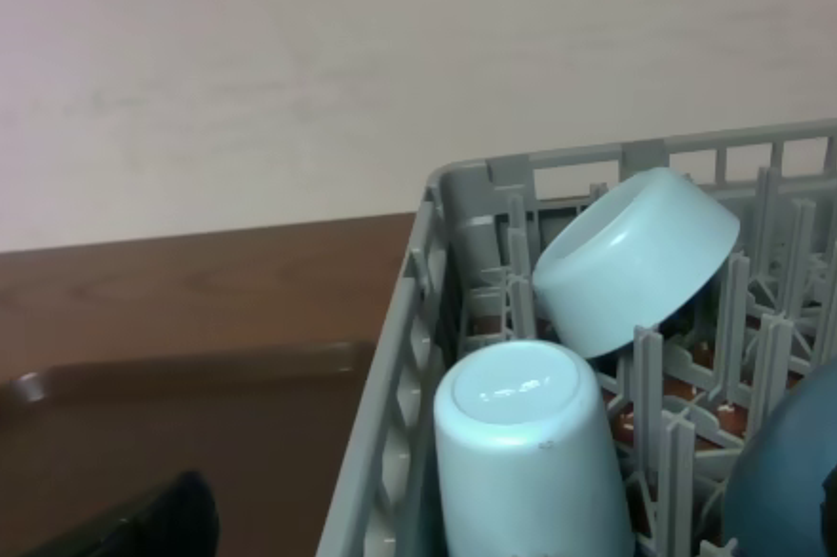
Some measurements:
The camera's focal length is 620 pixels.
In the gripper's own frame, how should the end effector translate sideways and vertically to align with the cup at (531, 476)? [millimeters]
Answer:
8 mm right, then 62 mm down
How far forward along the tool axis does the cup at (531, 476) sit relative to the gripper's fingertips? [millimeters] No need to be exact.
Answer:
81 mm
